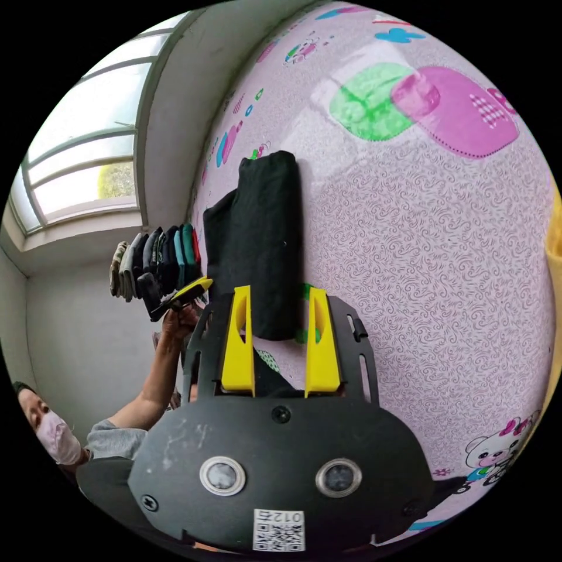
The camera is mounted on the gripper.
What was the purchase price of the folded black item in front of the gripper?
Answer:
The photo cannot show that.
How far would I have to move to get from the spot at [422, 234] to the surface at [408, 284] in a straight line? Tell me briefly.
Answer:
5.7 centimeters or so.
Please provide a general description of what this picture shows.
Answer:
A fisheye view shows a black gripper with yellow fingers near a folded black garment on a pink patterned surface, with a masked person, a row of other garments and a window to the left.
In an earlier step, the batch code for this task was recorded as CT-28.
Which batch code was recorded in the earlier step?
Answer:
CT-28
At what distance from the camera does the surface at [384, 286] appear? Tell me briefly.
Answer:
Approximately 17.6 centimeters.
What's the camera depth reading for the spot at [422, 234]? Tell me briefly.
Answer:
13.3 centimeters from the camera.
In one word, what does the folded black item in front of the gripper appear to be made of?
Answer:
Fabric
